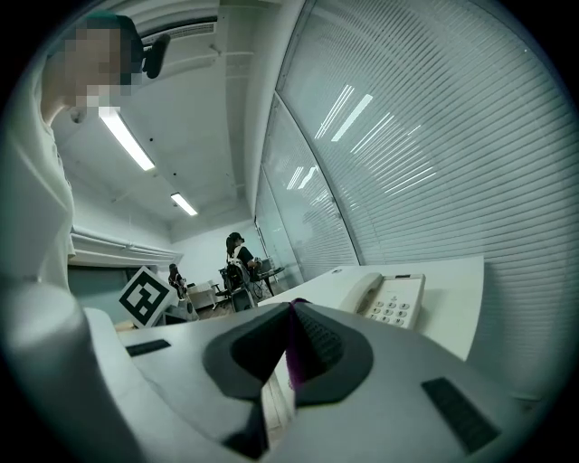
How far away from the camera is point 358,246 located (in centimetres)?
75.8

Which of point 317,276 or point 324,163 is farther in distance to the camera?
point 317,276

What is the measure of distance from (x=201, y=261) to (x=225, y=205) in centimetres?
216.2

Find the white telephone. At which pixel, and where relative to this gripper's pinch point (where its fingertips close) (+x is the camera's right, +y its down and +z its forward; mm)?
(390, 301), offset (223, 91, 131)

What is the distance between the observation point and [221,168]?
3130 mm

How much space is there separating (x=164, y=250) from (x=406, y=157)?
479.4 centimetres

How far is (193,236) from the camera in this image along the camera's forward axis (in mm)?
4210

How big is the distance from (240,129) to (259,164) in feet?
3.67

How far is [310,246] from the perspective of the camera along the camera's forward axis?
1.33 m

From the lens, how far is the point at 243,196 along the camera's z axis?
192.04 inches

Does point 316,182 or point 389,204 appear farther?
point 316,182

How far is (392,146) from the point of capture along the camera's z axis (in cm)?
40.6

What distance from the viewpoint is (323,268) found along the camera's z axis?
1.22 m

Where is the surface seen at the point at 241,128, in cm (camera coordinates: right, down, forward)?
(-99.0, -215.2, 227.1)

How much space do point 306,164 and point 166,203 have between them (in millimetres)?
4249

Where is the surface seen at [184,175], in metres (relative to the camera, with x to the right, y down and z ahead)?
(-2.628, -1.468, 2.736)

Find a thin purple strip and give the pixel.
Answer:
(291, 356)

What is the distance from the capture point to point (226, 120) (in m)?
1.95

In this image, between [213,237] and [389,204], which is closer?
[389,204]
